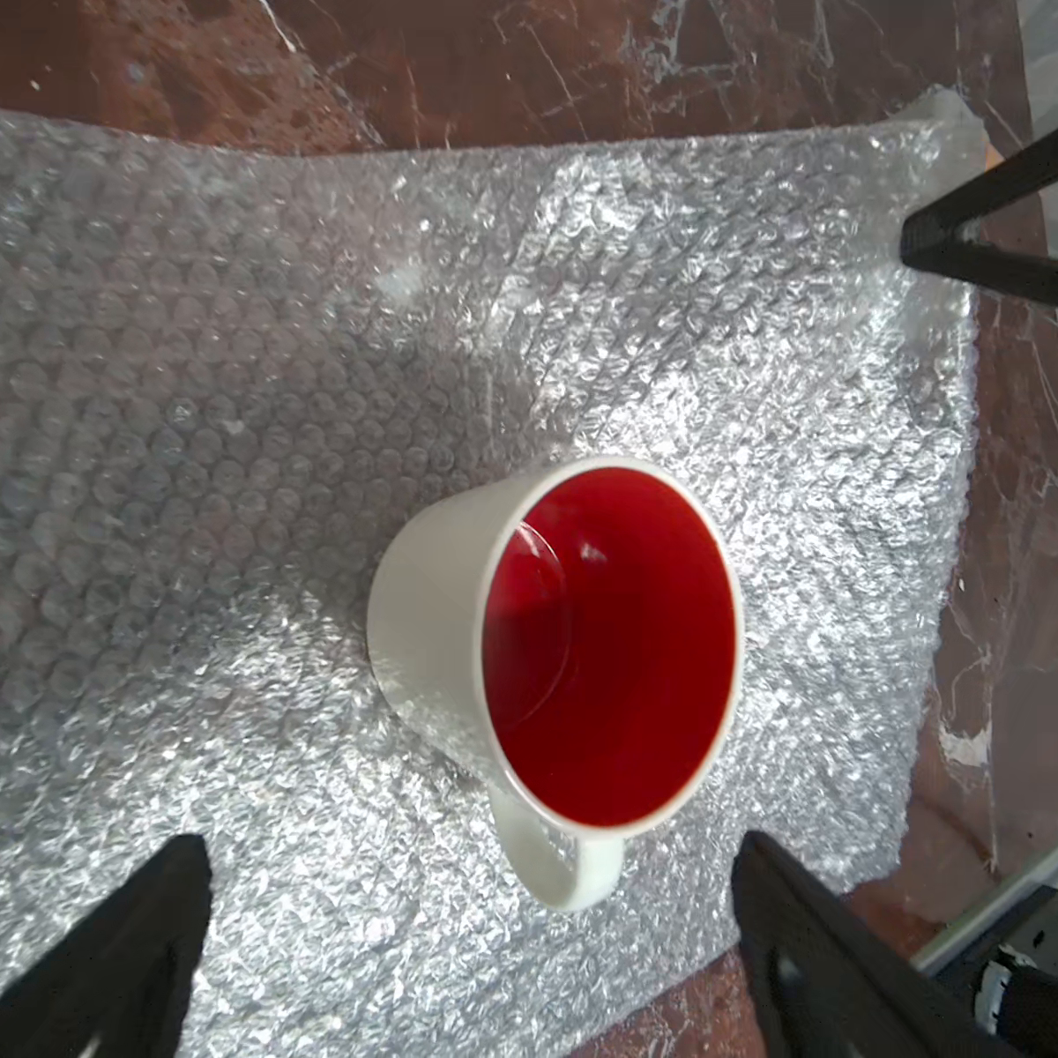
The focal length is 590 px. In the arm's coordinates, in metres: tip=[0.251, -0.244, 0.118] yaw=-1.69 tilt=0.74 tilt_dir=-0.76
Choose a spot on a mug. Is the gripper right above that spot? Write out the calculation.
Mug: pixel (605, 642)
Spot straight below the gripper: (308, 729)
Offset right in the picture ≈ 0.092 m
Offset up in the picture ≈ 0.024 m
Picture right, in the arm's axes = (cos(yaw), sin(yaw)) = (cos(-1.69), sin(-1.69)) = (-0.119, -0.993)
Picture up, in the arm's axes = (-sin(yaw), cos(yaw)) = (0.993, -0.119)
Move = offset right × picture right + offset up × picture up = 0.092 × (-0.119, -0.993) + 0.024 × (0.993, -0.119) = (0.013, -0.094) m
New position = tip + move = (0.251, -0.244) + (0.013, -0.094) = (0.264, -0.338) m
Length of the move = √(0.013² + (-0.094)²) = 0.095 m
Lined up (within 0.02 m)? 0.095 ≥ 0.02, so no
